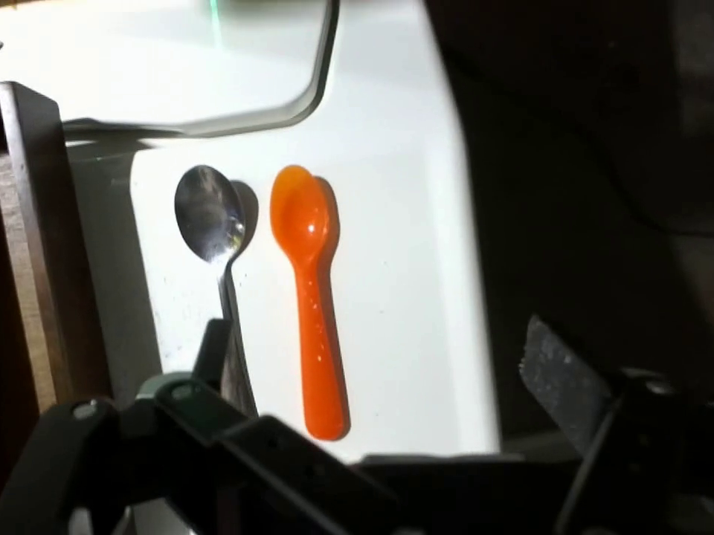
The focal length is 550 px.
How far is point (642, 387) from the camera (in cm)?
11.8
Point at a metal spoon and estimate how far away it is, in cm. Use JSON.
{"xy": [209, 212], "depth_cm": 30.5}
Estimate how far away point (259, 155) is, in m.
0.318
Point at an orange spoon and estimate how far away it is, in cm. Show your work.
Pixel: (302, 220)
Edge pixels: (293, 165), (340, 437)
Size in the image = √((340 - 293)² + (437 - 165)²) = 276 px
True size ≈ 16.1 cm
Distance = focal length · true size / size in the image = 550 · 16.1 / 276 = 32.1 cm
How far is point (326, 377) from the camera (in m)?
0.318
